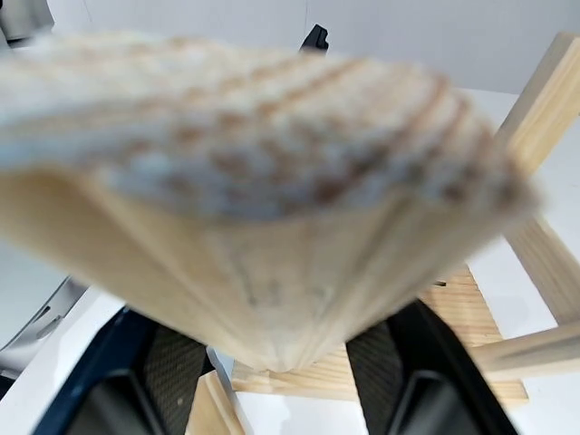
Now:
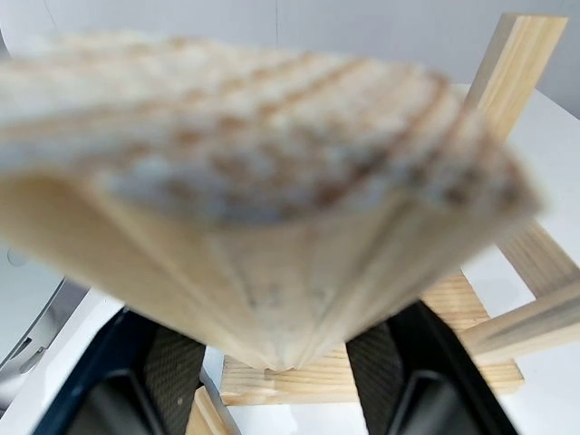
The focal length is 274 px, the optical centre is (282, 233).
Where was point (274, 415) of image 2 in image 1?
[280, 406]
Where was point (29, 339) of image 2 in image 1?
[48, 307]
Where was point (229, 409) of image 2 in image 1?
[238, 395]
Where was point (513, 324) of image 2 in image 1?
[531, 347]
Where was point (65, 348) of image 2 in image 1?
[82, 319]
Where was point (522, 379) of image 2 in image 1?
[527, 398]
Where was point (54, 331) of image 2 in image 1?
[72, 301]
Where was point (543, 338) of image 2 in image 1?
[559, 364]
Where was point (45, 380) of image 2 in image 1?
[61, 349]
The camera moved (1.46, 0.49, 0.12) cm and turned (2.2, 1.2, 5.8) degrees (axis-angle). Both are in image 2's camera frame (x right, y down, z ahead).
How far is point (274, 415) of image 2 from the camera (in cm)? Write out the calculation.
Same point in image 1: (280, 406)
Lens distortion: small
With the camera's turn undone = (280, 406) rotated by (-2.2, -1.2, -5.8) degrees = (293, 421)
Shift in x = 293 - 274 = 19 px
Pixels from centre = 293 - 282 = 11 px
Depth = (focal length × move right - pixels from centre × move ahead) / shift = (274 × 1.46 - 11 × 0.12) / 19 = (400.04 - 1.32) / 19 = 398.72 / 19 = 21.0 cm
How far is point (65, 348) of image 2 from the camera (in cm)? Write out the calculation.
Same point in image 1: (82, 319)
Lens distortion: small
With the camera's turn undone = (82, 319) rotated by (-2.2, -1.2, -5.8) degrees = (81, 353)
Shift in x = 81 - 65 = 16 px
Pixels from centre = 81 - 282 = -201 px
Depth = (focal length × move right - pixels from centre × move ahead) / shift = (274 × 1.46 - (-201) × 0.12) / 16 = (400.04 - (-24.12)) / 16 = 424.16 / 16 = 26.5 cm
